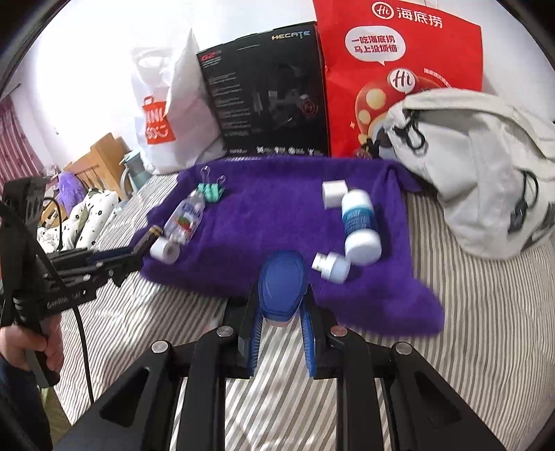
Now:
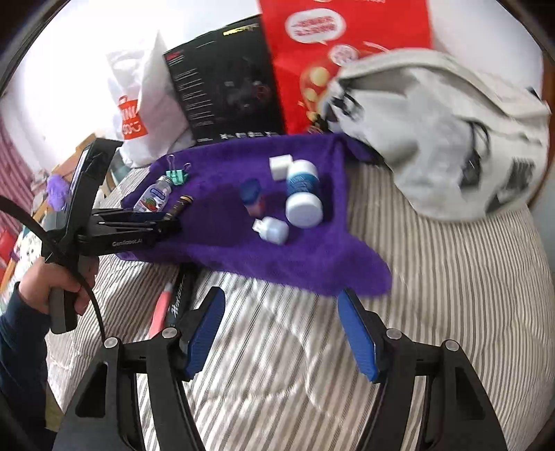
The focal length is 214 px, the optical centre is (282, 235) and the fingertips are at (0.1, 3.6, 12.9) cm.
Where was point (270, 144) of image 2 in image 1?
[318, 166]
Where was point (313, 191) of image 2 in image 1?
[371, 227]
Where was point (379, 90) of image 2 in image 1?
[443, 125]
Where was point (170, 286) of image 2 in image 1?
[214, 321]
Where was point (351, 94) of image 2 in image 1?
[417, 127]
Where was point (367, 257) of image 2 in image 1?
[429, 301]
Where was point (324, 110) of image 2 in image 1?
[376, 134]
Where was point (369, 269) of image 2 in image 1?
[429, 312]
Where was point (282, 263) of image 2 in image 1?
[346, 303]
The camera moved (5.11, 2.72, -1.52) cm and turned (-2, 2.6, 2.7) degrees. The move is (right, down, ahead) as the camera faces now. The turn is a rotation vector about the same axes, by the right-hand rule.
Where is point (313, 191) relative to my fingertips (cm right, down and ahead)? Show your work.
In image 1: (371, 227)
Lens distortion: too large to triangulate
Estimated depth ≈ 21.2 cm
Right of the camera = (x − centre x) × depth ÷ focal length = (313 − 282) × 21.2 ÷ 214 = 3.1 cm
Down from the camera = (y − centre y) × depth ÷ focal length = (191 − 235) × 21.2 ÷ 214 = -4.4 cm
From the fingertips = (right, down, depth) − fingertips = (3.1, -4.4, 21.2) − (0.1, 3.6, 12.9) = (3.0, -8.0, 8.3) cm
Between the fingers? no
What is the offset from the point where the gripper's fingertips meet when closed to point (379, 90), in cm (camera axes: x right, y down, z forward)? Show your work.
In image 1: (443, 125)
Lens distortion: too large to triangulate
Estimated depth ≈ 16.7 cm
Right of the camera ≈ 10.1 cm
Down from the camera ≈ -15.2 cm
From the fingertips = (right, down, depth) − fingertips = (10.1, -15.2, 16.7) − (0.1, 3.6, 12.9) = (10.0, -18.8, 3.8) cm
Between the fingers? no
